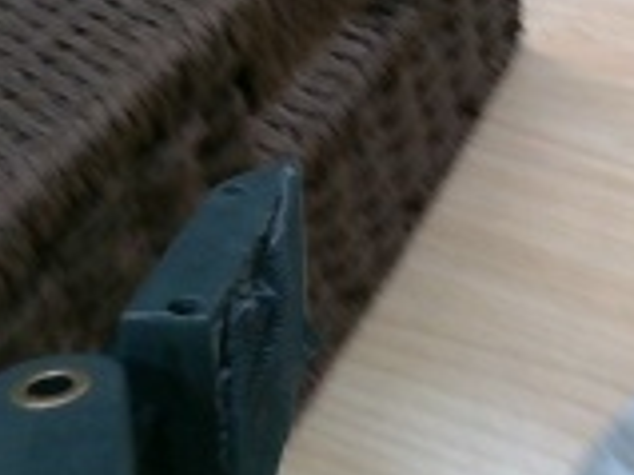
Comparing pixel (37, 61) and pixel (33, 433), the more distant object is pixel (37, 61).
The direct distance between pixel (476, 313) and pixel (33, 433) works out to 0.208 meters.
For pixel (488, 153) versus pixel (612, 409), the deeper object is pixel (488, 153).
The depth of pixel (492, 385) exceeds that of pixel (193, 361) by 0.172 meters.
